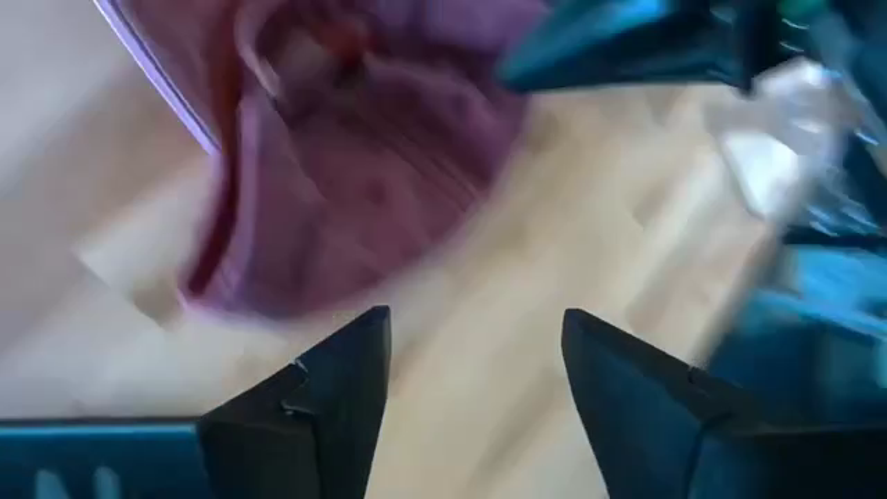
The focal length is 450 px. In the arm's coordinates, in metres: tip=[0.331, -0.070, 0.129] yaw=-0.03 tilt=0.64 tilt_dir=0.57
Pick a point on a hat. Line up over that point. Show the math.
Hat: pixel (359, 153)
Spot straight below the gripper: (334, 292)
Gap right in the picture ≈ 0.012 m
Gap up in the picture ≈ 0.068 m
Picture right, in the arm's axes = (cos(yaw), sin(yaw)) = (cos(-0.03), sin(-0.03)) = (1.000, -0.030)
Picture up, in the arm's axes = (-sin(yaw), cos(yaw)) = (0.030, 1.000)
Move = gap right * picture right + gap up * picture up = 0.012 * (1.000, -0.030) + 0.068 * (0.030, 1.000) = (0.014, 0.068) m
Target = tip + move = (0.331, -0.070) + (0.014, 0.068) = (0.345, -0.002) m
Length of the move = sqrt(0.014^2 + 0.068^2) = 0.069 m
Already lined up (within 0.02 m)? 0.069 >= 0.02, so no
